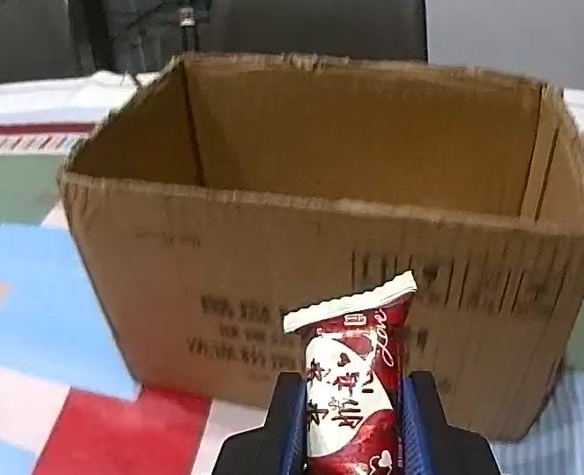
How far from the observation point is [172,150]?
0.336 meters

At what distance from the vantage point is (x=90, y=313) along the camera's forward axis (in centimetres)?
37.2

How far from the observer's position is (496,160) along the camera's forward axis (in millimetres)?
313

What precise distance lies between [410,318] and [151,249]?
113 mm

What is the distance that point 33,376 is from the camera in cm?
32.8

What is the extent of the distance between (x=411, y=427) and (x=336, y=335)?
0.096 feet

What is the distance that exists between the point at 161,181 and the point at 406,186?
15.5cm

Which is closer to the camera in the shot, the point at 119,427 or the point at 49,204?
the point at 119,427

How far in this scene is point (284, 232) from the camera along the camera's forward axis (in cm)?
20.3

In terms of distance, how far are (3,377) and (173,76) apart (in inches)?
9.12

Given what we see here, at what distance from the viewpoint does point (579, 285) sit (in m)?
0.183

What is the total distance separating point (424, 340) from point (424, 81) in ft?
0.506

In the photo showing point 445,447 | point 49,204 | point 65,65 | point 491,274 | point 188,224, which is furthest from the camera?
point 65,65

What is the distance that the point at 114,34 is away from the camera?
1651 mm

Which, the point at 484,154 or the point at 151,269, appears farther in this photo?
the point at 484,154

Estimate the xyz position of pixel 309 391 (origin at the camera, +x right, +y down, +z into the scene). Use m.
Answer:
(0.003, 0.034, 0.115)

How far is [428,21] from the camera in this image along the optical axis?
127.7cm

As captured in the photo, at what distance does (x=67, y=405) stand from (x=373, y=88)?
0.884ft

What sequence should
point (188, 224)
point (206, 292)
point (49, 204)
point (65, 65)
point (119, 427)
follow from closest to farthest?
point (188, 224) < point (206, 292) < point (119, 427) < point (49, 204) < point (65, 65)

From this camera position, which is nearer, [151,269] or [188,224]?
[188,224]

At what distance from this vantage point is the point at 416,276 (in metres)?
0.200

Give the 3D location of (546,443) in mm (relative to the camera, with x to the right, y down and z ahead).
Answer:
(138, 115, 261)

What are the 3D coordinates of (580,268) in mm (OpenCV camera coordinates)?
(104, 11, 178)
